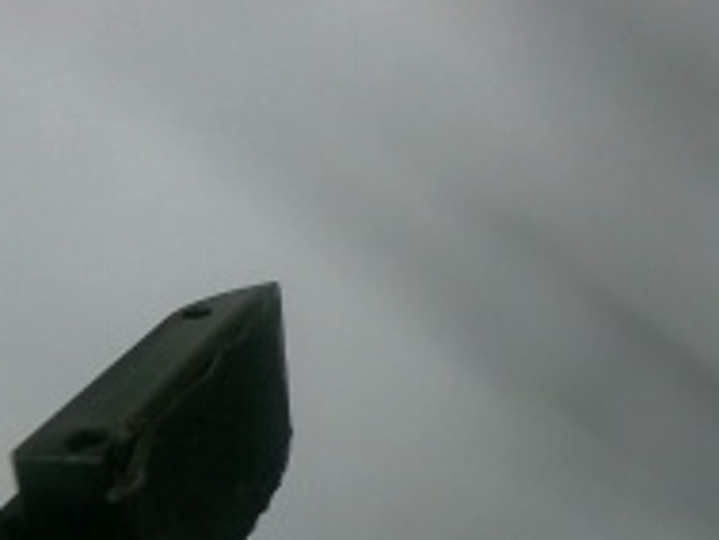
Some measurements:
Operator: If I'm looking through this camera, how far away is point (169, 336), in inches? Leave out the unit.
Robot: 3.5
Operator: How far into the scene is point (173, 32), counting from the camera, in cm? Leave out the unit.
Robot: 18.7
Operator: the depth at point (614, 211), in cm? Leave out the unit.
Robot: 16.8
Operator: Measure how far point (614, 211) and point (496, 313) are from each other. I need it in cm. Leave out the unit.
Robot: 3.3
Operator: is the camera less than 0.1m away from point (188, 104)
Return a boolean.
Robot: False
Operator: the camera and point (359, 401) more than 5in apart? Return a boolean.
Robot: True
